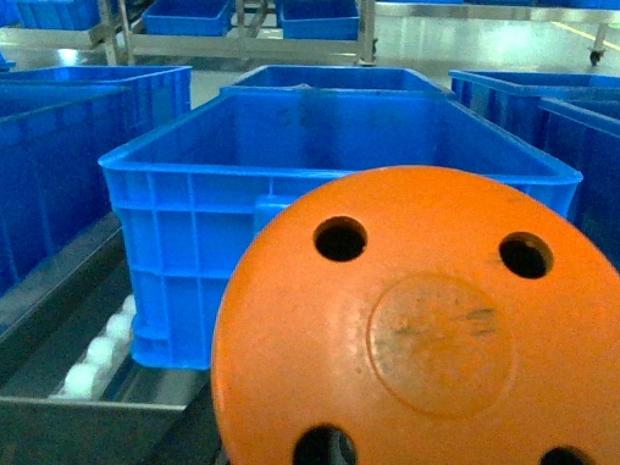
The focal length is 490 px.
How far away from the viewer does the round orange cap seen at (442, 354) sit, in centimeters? About 7.1 cm
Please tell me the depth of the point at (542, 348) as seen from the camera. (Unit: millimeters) About 71 mm
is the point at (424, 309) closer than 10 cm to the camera Yes
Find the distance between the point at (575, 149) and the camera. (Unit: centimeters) About 60.6 cm
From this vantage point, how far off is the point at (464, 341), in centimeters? About 7.1 cm
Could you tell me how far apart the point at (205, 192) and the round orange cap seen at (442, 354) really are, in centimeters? About 26.9 cm
